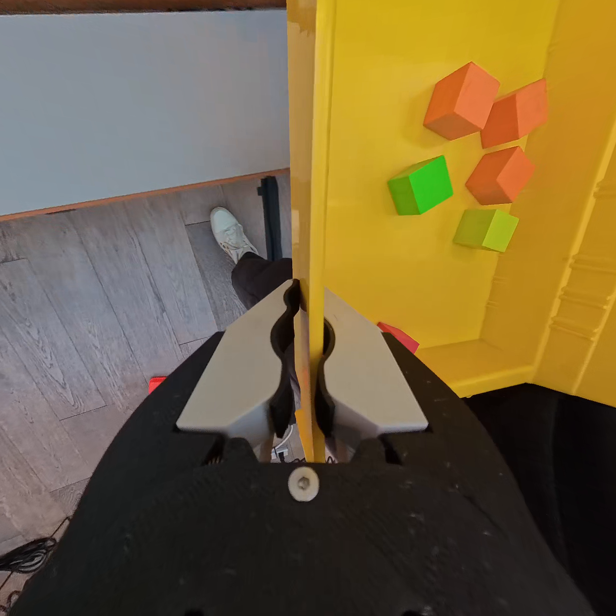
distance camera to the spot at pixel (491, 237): 185 millimetres.
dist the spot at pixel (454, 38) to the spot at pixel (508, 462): 295 millimetres.
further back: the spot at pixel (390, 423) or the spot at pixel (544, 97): The spot at pixel (544, 97).
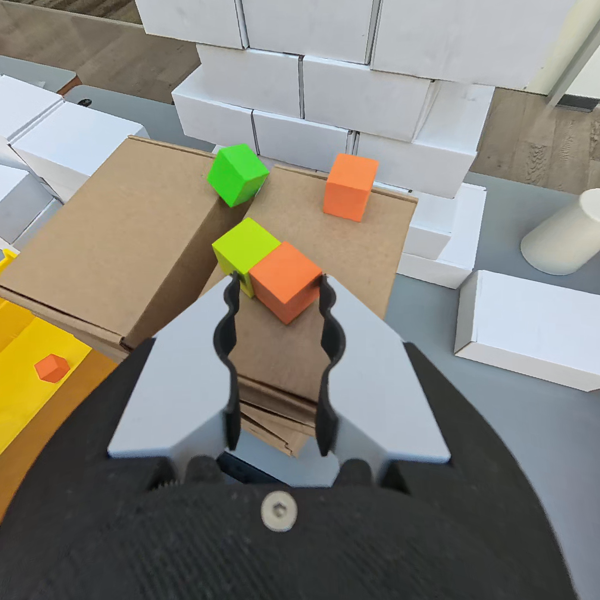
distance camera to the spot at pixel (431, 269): 435 millimetres.
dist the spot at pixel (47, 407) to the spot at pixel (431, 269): 491 millimetres.
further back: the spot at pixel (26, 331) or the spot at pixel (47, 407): The spot at pixel (26, 331).
